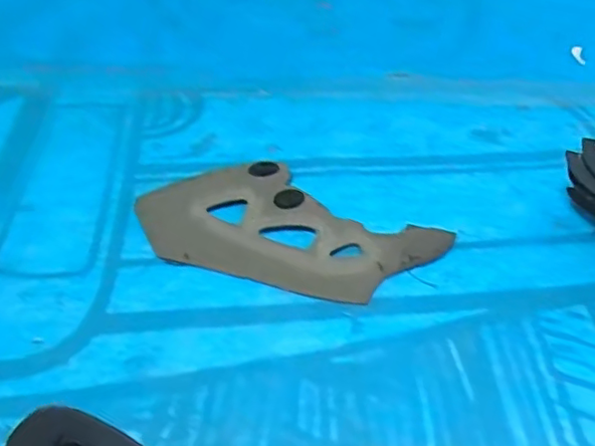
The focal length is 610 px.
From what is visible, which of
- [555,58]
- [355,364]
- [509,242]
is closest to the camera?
[355,364]

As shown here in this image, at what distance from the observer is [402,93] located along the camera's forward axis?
0.58 meters

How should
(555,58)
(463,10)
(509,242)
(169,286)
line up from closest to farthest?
(169,286), (509,242), (555,58), (463,10)

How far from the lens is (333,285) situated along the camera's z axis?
39.6cm

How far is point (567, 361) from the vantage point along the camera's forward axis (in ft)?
1.19

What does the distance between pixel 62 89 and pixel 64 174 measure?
14.0 centimetres

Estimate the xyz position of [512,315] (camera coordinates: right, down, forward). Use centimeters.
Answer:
(13.7, 5.9, 38.7)

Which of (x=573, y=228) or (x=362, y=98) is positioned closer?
(x=573, y=228)

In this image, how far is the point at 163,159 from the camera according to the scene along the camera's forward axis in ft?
1.64

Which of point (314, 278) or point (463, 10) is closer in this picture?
point (314, 278)

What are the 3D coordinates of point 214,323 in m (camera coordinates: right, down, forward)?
(-0.051, 0.062, 0.373)

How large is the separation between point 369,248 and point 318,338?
82 millimetres

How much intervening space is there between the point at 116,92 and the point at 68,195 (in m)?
0.16

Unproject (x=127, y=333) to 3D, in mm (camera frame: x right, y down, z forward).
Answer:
(-103, 67, 366)

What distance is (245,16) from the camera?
27.75 inches

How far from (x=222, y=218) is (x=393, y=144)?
0.17 metres

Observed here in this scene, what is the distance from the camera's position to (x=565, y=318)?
1.271ft

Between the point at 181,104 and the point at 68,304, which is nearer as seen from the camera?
the point at 68,304

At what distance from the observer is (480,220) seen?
45.4cm

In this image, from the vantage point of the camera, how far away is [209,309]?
1.248ft

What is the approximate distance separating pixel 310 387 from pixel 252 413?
3.5 cm

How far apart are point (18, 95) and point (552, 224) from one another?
481mm

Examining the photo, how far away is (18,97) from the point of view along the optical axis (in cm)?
56.3
